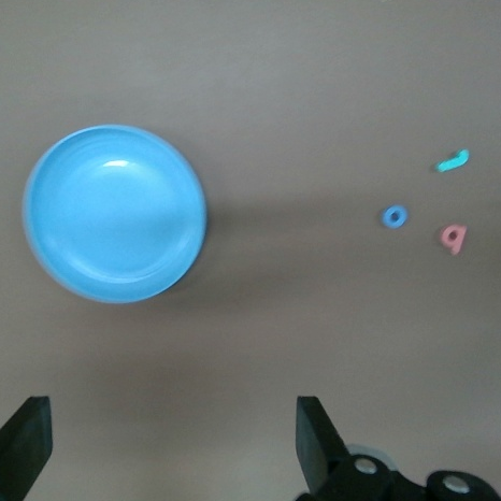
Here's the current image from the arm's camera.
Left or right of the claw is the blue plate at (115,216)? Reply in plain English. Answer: That's left.
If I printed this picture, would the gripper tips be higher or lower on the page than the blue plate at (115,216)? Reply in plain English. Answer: The gripper tips are lower in the picture.
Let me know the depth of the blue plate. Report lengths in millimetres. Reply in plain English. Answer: Its depth is about 475 millimetres.
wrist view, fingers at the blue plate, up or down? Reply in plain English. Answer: Move the hand up.
